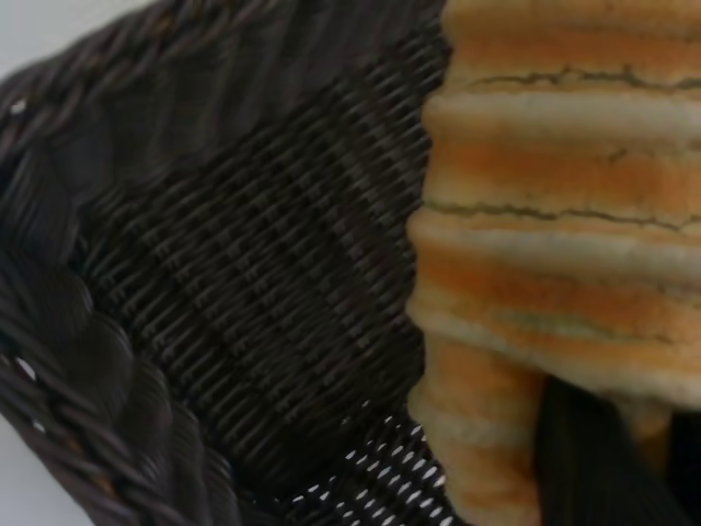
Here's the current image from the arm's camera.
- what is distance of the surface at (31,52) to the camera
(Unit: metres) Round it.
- 0.25 metres.
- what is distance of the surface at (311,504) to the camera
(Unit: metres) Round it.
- 0.29 metres.
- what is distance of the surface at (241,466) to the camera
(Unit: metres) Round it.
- 0.28 metres.
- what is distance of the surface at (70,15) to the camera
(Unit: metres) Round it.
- 0.26 metres.
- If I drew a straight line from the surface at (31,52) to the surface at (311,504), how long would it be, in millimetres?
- 212 millimetres.
